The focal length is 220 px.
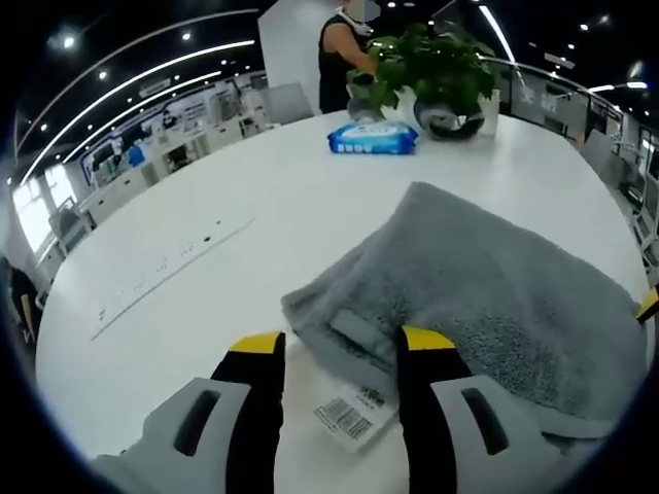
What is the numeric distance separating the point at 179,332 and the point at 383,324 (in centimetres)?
16.8

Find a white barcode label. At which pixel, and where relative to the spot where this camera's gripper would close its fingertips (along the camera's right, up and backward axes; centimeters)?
[355,414], offset (1.2, -4.4, 3.5)

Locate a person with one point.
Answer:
(343, 57)

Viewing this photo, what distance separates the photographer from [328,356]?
0.371 feet

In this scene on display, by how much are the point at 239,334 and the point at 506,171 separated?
45.9 centimetres

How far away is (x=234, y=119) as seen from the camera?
6.742 feet

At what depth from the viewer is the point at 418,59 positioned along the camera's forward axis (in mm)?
316

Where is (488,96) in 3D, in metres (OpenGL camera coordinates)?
(0.317, 0.302, -0.304)

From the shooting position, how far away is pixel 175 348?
0.127m

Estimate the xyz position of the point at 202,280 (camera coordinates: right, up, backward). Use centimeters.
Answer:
(-13.7, -4.2, -18.6)

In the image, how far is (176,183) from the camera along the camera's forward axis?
479 mm

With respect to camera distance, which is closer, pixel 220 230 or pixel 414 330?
pixel 414 330

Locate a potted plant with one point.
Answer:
[444, 72]

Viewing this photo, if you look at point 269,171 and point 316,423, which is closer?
point 316,423

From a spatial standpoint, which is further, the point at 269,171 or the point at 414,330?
the point at 269,171

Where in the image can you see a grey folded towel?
[494, 288]

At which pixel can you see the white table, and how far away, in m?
(256, 216), 0.263 m

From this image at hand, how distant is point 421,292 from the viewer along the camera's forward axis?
0.428ft

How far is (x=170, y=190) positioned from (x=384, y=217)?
1.802ft

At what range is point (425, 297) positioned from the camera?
12.8 centimetres

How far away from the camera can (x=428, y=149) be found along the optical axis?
1.261ft

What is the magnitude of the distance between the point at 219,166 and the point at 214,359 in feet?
1.708
